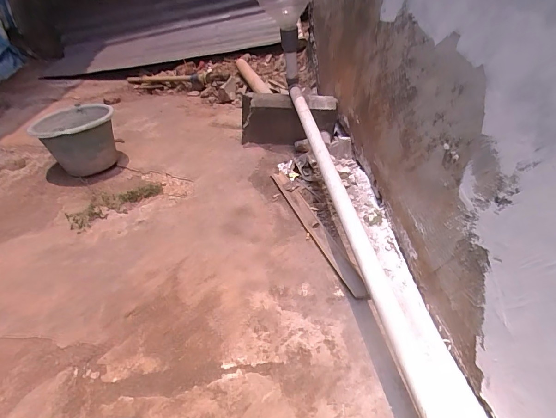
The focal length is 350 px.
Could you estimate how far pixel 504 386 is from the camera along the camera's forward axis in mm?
606

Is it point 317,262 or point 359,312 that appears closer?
point 359,312

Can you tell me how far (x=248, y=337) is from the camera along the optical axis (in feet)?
2.586

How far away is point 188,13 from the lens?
67.07 inches

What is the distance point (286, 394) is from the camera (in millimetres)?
692

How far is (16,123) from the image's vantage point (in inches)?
61.58

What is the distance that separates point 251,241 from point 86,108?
0.781m

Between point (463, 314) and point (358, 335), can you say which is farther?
point (358, 335)

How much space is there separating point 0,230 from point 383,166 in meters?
1.126

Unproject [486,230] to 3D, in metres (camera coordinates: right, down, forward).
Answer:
(0.379, 0.039, 0.640)

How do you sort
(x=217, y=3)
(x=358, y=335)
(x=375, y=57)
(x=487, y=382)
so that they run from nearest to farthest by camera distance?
1. (x=487, y=382)
2. (x=358, y=335)
3. (x=375, y=57)
4. (x=217, y=3)

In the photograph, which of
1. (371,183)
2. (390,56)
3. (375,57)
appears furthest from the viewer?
(371,183)

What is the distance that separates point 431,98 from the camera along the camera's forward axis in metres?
0.788

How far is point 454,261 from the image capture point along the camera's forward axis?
73.9 cm

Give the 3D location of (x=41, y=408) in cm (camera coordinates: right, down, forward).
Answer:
(-43.7, 36.8, 65.2)

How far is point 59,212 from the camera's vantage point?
1068 millimetres

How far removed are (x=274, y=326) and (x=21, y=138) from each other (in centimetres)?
125.6

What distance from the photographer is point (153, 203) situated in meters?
1.134

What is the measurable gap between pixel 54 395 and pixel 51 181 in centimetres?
79.4

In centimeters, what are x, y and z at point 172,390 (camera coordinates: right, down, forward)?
(-20.8, 35.5, 69.1)

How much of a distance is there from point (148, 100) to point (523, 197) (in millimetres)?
1602

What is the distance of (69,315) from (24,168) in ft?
2.380

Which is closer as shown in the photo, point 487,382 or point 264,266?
point 487,382
